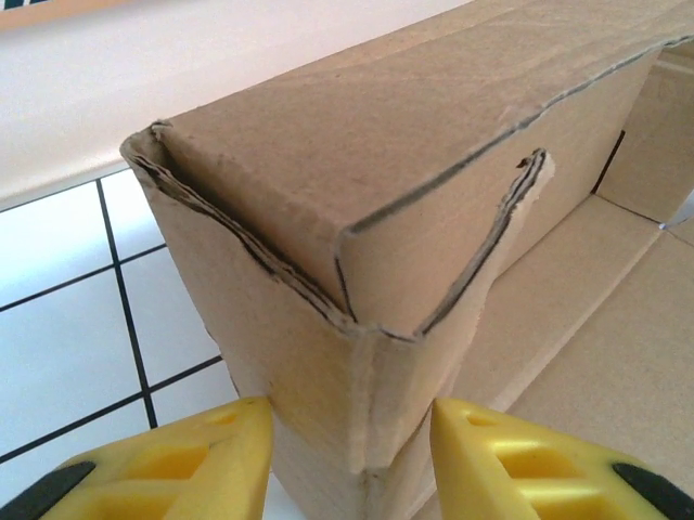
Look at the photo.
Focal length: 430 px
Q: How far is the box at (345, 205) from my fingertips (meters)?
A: 0.052m
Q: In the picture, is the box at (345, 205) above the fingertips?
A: yes
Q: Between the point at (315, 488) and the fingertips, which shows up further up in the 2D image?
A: the fingertips
